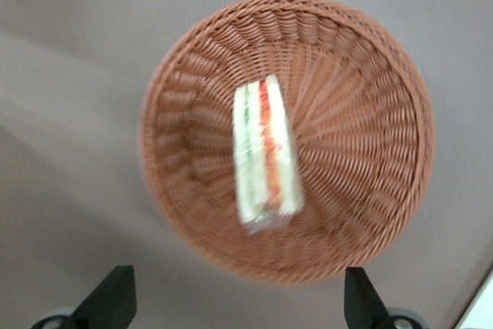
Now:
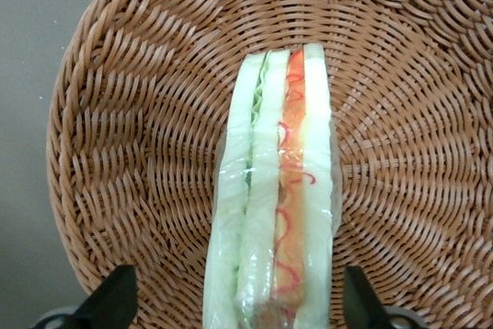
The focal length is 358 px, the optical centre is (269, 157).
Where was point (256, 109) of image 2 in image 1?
[246, 118]
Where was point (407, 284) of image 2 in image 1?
[359, 196]
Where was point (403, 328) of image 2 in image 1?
on the gripper
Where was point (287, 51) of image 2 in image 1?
[258, 81]
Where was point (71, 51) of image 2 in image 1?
[146, 108]
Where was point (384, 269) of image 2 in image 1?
[343, 190]
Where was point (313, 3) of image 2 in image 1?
[267, 50]
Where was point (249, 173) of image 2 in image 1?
[249, 151]
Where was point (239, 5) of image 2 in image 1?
[226, 59]
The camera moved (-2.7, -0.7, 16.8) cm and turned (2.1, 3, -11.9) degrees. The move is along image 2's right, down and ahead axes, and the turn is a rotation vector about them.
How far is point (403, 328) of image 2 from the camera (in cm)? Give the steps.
Same point in image 1: it moves with the camera, so can't triangulate
Depth ≈ 10.2 cm
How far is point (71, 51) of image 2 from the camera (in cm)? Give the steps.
Same point in image 1: (146, 108)
Lens distortion: small
Without the rotation = (146, 108) rotated by (-2.1, -3, 11.9) degrees = (137, 94)
Parallax in x = 137 - 71 = 66 px
Pixels from centre = 137 - 269 = -132 px
Depth = (focal length · move right - pixels from centre · move ahead) / parallax = (358 · (-2.7) - (-132) · 16.8) / 66 = (-966.6 - (-2217.6)) / 66 = 1251 / 66 = 19.0 cm
